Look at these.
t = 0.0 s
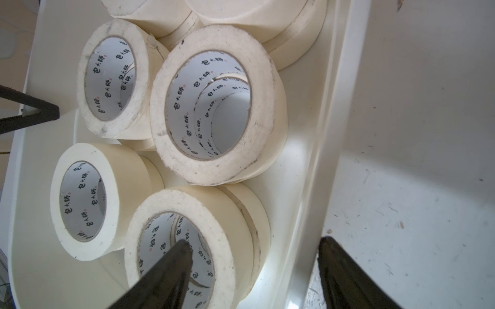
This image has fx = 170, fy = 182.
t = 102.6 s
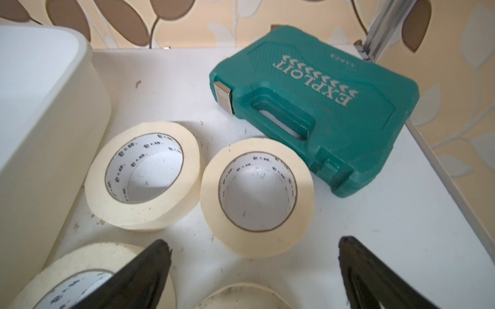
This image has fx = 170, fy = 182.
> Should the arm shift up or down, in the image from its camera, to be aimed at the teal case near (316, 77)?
up
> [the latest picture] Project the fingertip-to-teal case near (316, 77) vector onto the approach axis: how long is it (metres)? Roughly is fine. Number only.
0.20
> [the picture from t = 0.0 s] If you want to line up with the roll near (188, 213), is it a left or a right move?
left
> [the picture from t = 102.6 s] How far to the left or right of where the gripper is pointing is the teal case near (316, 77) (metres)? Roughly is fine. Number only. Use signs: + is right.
+0.09
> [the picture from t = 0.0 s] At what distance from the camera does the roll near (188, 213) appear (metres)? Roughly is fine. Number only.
0.12
